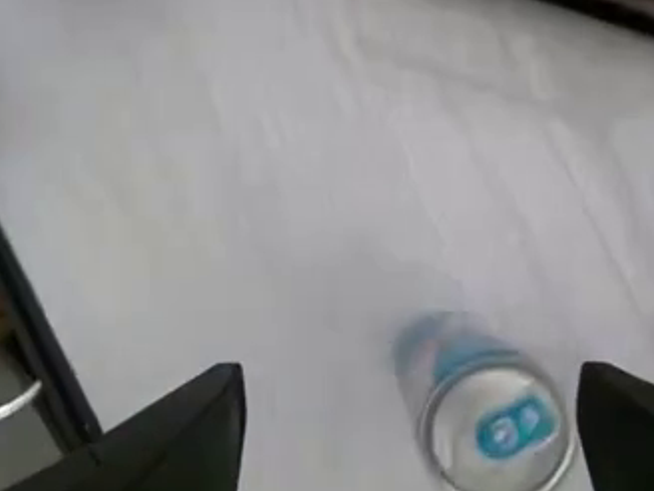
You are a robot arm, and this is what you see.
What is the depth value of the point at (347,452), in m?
0.341 m
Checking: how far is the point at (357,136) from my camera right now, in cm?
33.8 cm
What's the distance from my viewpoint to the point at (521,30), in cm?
33.3 cm
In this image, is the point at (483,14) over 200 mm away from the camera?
Yes
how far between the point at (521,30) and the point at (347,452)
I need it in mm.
238 mm
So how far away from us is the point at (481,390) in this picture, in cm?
20.7 cm
